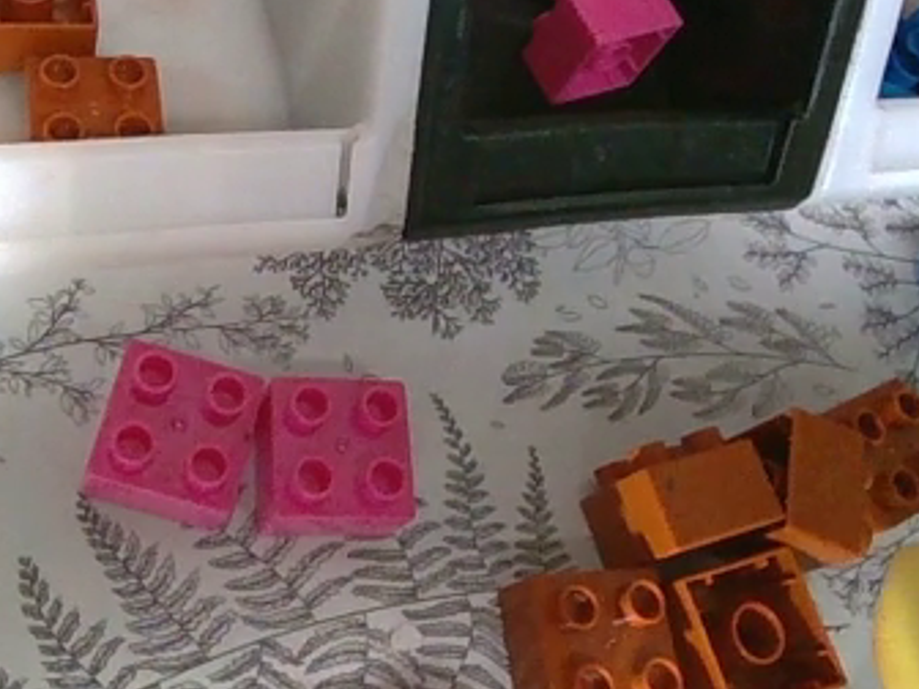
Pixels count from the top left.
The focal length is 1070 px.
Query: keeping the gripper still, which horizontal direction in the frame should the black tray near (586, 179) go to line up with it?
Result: left
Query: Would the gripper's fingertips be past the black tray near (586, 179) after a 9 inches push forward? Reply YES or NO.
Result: YES.
